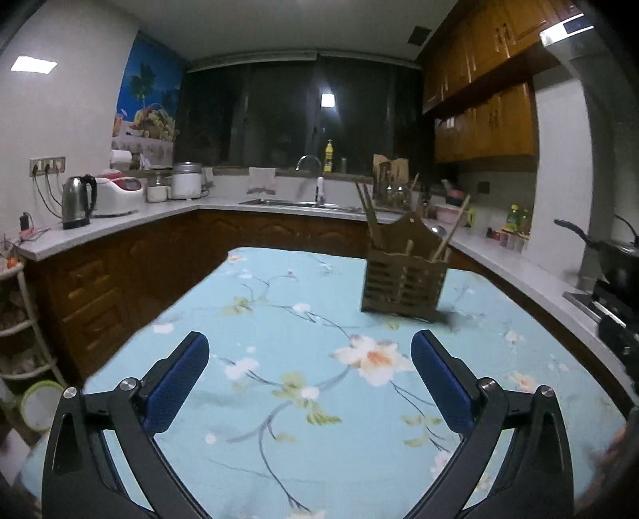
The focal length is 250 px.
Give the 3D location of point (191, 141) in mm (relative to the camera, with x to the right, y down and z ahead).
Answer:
(-1141, -1187, 2025)

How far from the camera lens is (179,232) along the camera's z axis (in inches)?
51.96

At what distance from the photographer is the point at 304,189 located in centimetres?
191.5

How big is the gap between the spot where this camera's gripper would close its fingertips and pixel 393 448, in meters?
0.169

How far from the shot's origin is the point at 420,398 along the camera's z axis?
0.774 feet

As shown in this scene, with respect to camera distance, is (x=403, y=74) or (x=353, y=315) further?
(x=403, y=74)

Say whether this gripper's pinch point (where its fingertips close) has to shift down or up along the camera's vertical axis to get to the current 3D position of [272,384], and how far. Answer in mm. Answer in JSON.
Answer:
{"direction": "down", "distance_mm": 104}

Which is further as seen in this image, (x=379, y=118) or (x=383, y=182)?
(x=379, y=118)

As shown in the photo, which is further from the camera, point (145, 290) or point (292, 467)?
point (145, 290)

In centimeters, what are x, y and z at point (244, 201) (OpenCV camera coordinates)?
(-46.3, -44.7, 172.7)

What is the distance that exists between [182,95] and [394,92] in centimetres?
204.6

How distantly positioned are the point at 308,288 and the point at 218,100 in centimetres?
230.8

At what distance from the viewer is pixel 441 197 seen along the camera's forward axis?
5.783 ft

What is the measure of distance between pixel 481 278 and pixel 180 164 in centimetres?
201.3

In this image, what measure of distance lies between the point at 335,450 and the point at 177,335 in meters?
0.262

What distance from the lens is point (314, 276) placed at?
0.583 metres

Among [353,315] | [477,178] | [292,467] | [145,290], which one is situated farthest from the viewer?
[477,178]

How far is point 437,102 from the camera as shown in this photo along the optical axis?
1.345 m

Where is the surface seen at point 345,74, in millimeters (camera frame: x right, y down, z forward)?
(341, -1693, 1732)

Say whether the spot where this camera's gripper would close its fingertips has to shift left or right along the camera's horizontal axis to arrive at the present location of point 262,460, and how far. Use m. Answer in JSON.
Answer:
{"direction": "left", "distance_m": 0.039}

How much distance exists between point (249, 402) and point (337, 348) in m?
0.150

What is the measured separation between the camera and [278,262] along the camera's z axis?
2.162 ft

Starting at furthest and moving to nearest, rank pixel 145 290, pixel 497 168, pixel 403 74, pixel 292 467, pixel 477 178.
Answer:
pixel 403 74, pixel 477 178, pixel 497 168, pixel 145 290, pixel 292 467

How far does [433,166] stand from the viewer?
6.036 feet

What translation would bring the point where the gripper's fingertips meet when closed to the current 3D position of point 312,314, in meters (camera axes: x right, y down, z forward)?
(0.007, 0.055, 0.286)

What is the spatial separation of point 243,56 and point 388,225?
7.891 ft

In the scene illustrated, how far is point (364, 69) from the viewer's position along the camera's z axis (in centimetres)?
168.9
